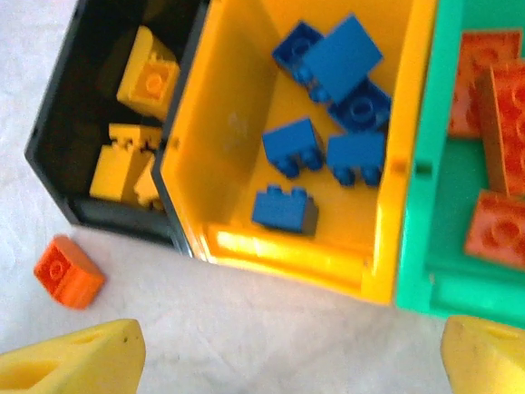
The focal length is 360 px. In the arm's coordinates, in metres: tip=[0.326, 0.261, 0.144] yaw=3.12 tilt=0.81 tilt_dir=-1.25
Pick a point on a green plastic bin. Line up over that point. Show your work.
Green plastic bin: pixel (442, 281)
Spot straight below the gripper: (364, 319)
Error right in the image ≈ 0.043 m
Error up in the image ≈ 0.017 m
Image right, in the arm's axes = (cos(yaw), sin(yaw)) = (cos(3.12), sin(3.12)) = (-1.000, 0.022)
Image up, in the arm's axes = (-sin(yaw), cos(yaw)) = (-0.022, -1.000)
Move = error right * image right + error up * image up = 0.043 * (-1.000, 0.022) + 0.017 * (-0.022, -1.000) = (-0.043, -0.016) m
Target = tip + move = (0.326, 0.261) + (-0.043, -0.016) = (0.283, 0.245) m
Length of the move = sqrt((-0.043)^2 + (-0.016)^2) = 0.046 m
Lined up before the move (within 0.02 m)? 0.046 >= 0.02, so no
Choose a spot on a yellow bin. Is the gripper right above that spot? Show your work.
Yellow bin: pixel (238, 96)
Spot straight below the gripper: (364, 319)
Error right in the image ≈ -0.059 m
Error up in the image ≈ 0.131 m
Image right, in the arm's axes = (cos(yaw), sin(yaw)) = (cos(3.12), sin(3.12)) = (-1.000, 0.022)
Image up, in the arm's axes = (-sin(yaw), cos(yaw)) = (-0.022, -1.000)
Move = error right * image right + error up * image up = -0.059 * (-1.000, 0.022) + 0.131 * (-0.022, -1.000) = (0.056, -0.132) m
Target = tip + move = (0.326, 0.261) + (0.056, -0.132) = (0.382, 0.129) m
Length of the move = sqrt(0.056^2 + (-0.132)^2) = 0.143 m
Lined up (within 0.02 m)? 0.143 >= 0.02, so no
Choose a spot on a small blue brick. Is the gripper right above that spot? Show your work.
Small blue brick: pixel (291, 211)
Spot straight below the gripper: (364, 319)
Error right in the image ≈ -0.030 m
Error up in the image ≈ 0.059 m
Image right, in the arm's axes = (cos(yaw), sin(yaw)) = (cos(3.12), sin(3.12)) = (-1.000, 0.022)
Image up, in the arm's axes = (-sin(yaw), cos(yaw)) = (-0.022, -1.000)
Move = error right * image right + error up * image up = -0.030 * (-1.000, 0.022) + 0.059 * (-0.022, -1.000) = (0.029, -0.060) m
Target = tip + move = (0.326, 0.261) + (0.029, -0.060) = (0.355, 0.201) m
Length of the move = sqrt(0.029^2 + (-0.060)^2) = 0.067 m
Lined up (within 0.02 m)? 0.067 >= 0.02, so no
